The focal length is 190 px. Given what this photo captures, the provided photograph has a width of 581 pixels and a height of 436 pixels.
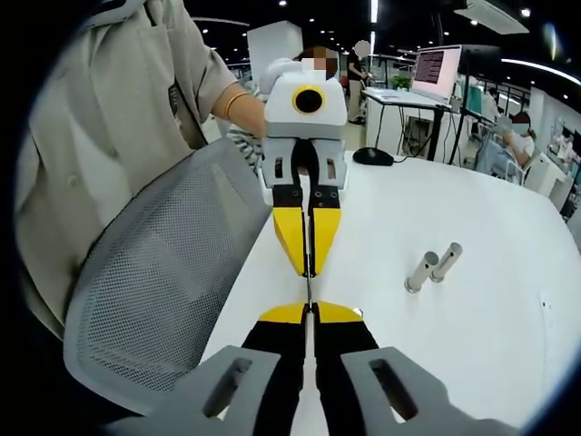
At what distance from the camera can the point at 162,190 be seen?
0.683 ft

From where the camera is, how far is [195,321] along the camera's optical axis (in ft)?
0.699

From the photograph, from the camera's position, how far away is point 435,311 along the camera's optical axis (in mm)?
185

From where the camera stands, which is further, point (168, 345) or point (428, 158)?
point (428, 158)

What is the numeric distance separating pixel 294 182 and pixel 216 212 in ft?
0.585

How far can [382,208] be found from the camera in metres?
0.340

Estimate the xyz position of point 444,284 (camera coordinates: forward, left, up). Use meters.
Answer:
(0.209, -0.202, -0.095)

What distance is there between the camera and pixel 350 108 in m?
3.354

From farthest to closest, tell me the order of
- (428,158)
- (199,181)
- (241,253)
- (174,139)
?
(428,158), (241,253), (199,181), (174,139)

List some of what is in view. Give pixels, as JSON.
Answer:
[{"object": "grey mesh chair", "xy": [154, 290]}]

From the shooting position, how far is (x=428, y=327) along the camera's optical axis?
17.2cm

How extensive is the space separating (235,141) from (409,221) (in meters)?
0.720

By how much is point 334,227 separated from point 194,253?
21.0cm

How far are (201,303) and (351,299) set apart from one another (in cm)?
21.1

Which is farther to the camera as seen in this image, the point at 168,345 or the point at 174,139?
the point at 174,139

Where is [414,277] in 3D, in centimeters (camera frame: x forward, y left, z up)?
(20.1, -13.7, -7.2)

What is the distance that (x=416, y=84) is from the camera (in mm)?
573

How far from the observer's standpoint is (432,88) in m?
0.461
